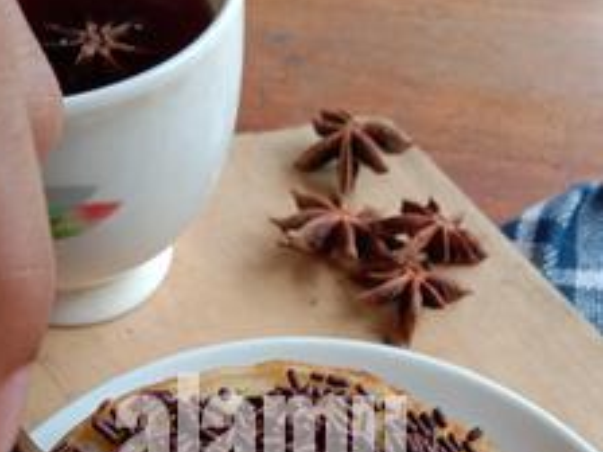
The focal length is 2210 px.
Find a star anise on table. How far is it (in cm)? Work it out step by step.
Location: (351, 146)
Opposite edges: (294, 162), (410, 141)
Span in pixels = √((410 − 294)² + (162 − 141)²) = 118 px
Real span ≈ 3.1 cm
Distance = focal length × real span / span in pixels = 2210 × 3.1 / 118 = 58.1 cm
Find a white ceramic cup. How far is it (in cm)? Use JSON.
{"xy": [144, 114], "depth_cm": 48.9}
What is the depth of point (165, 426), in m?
0.486
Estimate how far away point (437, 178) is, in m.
0.595
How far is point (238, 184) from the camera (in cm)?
59.4
